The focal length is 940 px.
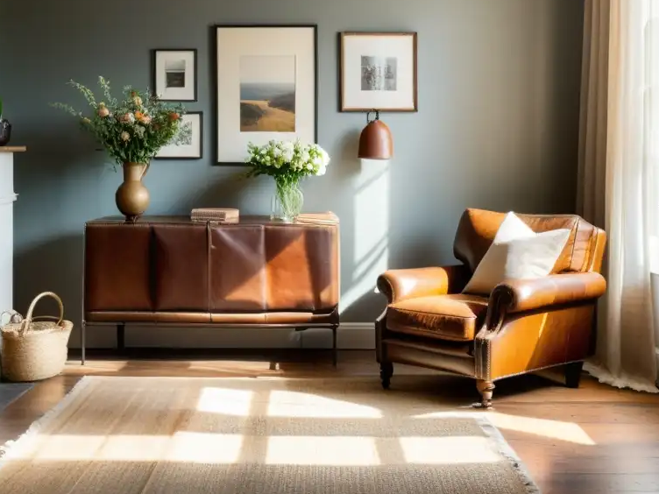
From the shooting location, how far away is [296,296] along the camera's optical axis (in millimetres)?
5395

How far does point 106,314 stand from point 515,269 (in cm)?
233

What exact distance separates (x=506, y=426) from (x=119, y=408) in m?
1.83

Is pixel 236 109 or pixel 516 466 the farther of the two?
pixel 236 109

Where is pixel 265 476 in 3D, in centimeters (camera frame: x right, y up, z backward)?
(-24, -87, -355)

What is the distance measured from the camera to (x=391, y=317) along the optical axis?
16.0ft

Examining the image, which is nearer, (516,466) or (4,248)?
(516,466)

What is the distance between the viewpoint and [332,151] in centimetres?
590

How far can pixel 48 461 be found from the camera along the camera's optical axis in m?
3.72

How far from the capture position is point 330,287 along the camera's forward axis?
5389mm

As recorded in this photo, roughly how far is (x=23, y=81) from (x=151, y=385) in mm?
2185

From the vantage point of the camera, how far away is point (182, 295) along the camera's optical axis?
539 centimetres

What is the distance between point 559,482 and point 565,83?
3102mm

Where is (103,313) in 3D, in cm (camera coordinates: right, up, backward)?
(-130, -38, -540)

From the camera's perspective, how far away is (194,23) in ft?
19.2

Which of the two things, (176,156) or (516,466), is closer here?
(516,466)

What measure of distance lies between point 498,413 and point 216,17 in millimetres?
3009

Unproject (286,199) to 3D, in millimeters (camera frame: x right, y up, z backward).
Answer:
(-253, 284, -5574)

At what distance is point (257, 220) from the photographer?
557 cm

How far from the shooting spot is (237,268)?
17.6ft

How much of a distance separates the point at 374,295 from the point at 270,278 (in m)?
0.88
